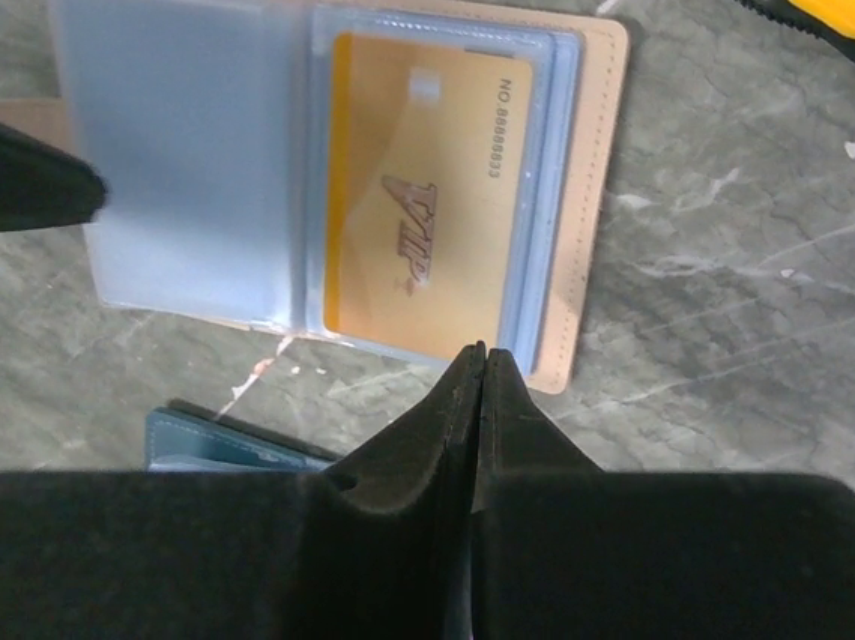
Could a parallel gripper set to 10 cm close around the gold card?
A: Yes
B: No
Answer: A: Yes
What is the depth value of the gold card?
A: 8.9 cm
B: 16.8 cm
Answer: B: 16.8 cm
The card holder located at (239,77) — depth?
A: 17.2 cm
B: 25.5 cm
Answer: A: 17.2 cm
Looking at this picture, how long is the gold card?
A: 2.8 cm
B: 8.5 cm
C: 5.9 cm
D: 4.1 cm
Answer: B: 8.5 cm
